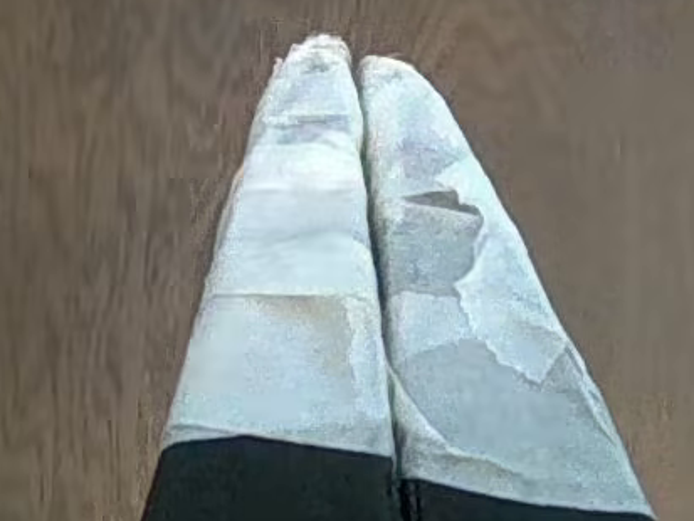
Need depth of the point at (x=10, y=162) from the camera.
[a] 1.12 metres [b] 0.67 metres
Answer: b
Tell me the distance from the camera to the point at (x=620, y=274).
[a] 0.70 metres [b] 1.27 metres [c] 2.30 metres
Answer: a
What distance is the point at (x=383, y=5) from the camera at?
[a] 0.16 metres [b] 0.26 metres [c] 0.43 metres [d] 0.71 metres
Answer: d
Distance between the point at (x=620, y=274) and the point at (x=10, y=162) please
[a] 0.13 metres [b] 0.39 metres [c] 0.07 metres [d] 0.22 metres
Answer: b
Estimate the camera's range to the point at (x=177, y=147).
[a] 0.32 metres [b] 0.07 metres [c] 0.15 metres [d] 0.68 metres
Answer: d
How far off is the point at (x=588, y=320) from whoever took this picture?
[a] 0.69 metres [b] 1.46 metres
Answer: a
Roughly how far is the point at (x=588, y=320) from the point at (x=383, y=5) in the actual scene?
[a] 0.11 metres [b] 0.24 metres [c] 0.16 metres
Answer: b
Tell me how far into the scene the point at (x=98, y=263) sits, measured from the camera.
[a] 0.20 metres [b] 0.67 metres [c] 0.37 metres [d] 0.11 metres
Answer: b
